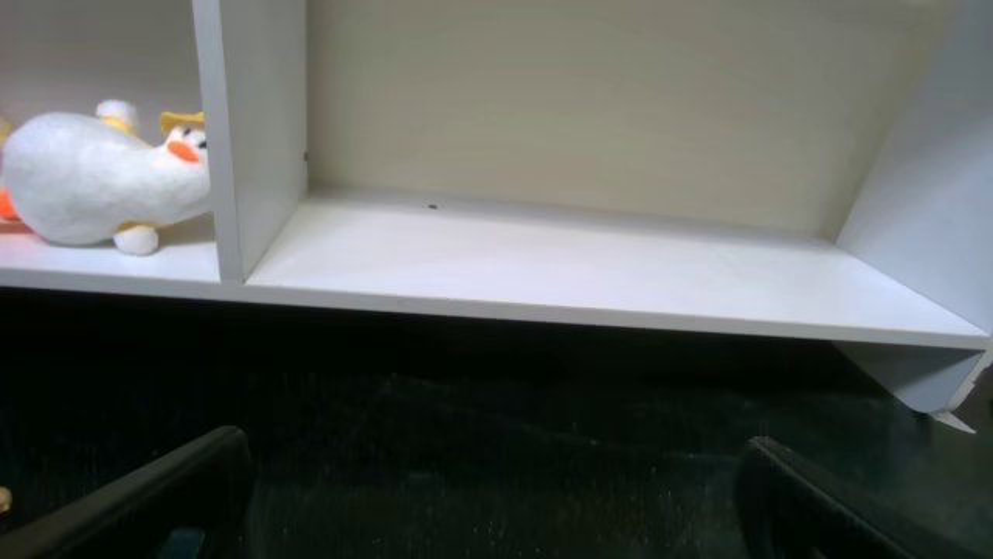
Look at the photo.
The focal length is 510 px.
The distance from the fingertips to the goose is 12.2 inches.
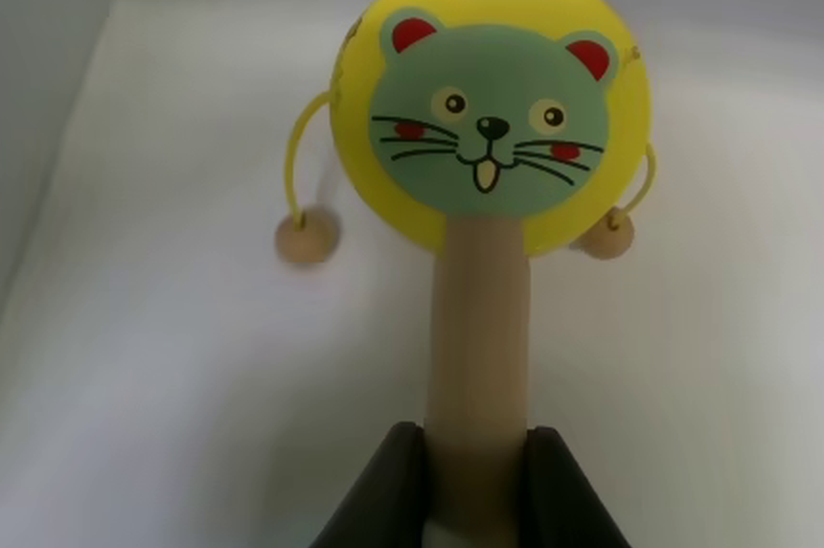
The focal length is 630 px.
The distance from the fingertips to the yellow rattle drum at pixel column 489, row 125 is 2.0 inches.
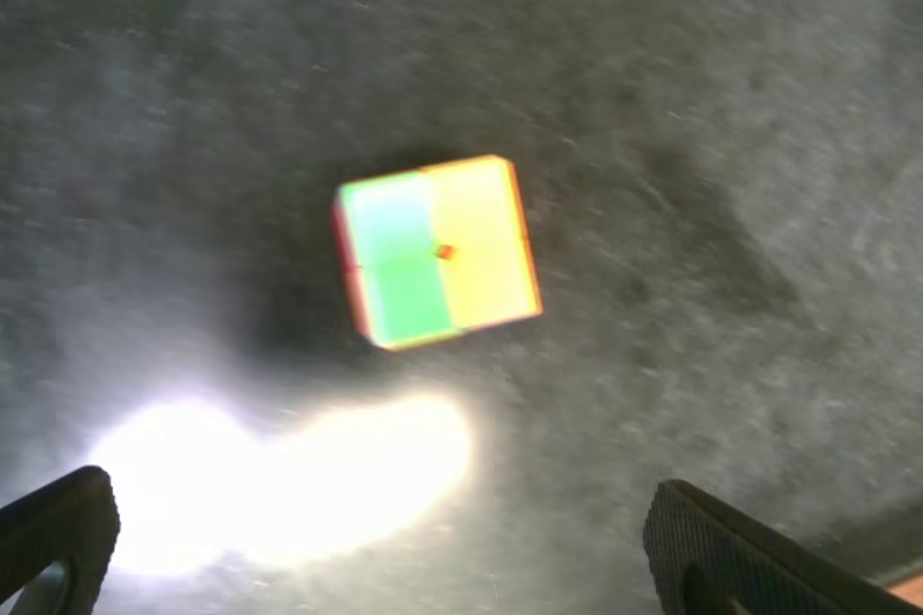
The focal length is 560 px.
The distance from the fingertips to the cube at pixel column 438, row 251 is 3.5 inches.
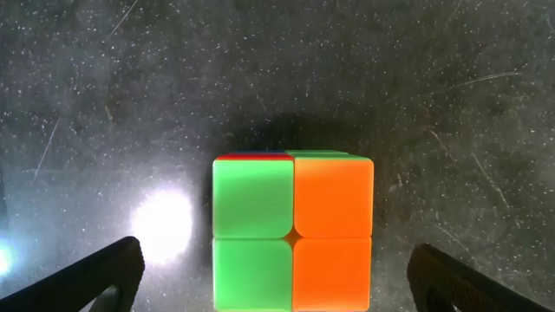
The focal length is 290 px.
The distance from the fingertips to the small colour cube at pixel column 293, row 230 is 0.5 inches.
